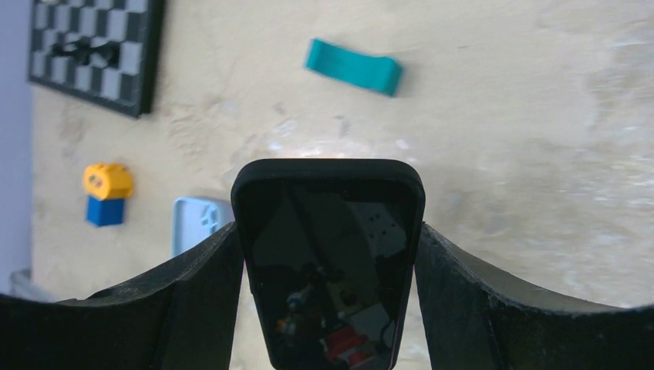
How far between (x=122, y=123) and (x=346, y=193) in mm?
446

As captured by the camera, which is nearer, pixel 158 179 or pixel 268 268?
pixel 268 268

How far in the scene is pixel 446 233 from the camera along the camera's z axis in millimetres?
247

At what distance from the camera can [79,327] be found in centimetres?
4.9

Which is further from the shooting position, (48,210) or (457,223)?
(48,210)

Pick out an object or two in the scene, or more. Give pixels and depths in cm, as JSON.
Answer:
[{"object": "phone", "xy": [327, 270], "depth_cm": 14.6}, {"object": "yellow-and-blue toy block", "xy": [106, 193], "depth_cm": 42.0}]

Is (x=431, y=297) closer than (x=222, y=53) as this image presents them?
Yes

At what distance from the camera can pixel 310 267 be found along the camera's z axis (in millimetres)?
146

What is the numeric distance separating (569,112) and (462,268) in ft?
0.57

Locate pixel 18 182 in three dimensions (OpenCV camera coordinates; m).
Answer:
(-0.596, -0.014, 0.627)

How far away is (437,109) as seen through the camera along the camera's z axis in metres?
0.24

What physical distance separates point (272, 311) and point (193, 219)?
235 mm

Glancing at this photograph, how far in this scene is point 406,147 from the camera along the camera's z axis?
259mm

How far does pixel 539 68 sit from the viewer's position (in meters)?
0.21

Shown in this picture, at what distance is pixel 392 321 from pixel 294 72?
0.23 meters

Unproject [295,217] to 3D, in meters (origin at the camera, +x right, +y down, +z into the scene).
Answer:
(-0.015, 0.011, 0.130)

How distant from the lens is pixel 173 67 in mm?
391

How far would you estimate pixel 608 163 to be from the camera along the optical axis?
19.8 centimetres
